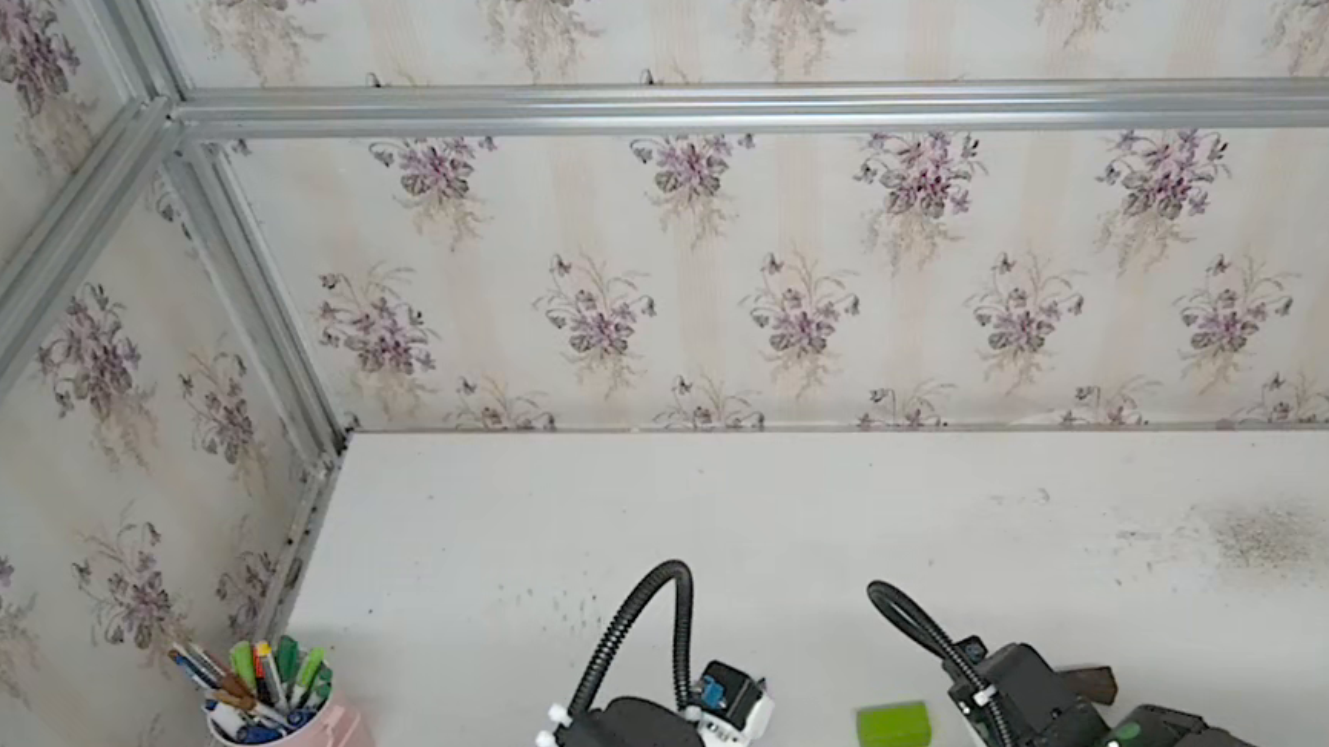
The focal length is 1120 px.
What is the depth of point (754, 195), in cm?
106.0
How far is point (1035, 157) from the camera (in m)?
1.04
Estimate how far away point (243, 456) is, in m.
1.11
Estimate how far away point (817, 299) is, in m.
1.15
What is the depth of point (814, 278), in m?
1.13
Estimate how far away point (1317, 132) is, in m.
1.02
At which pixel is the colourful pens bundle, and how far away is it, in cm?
(272, 691), 90.1 cm
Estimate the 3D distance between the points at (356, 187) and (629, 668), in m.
0.70
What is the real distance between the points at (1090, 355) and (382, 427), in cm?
77.9
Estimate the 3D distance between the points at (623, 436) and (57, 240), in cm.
55.8
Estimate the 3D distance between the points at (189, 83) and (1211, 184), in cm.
91.1
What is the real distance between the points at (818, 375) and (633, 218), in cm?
26.3
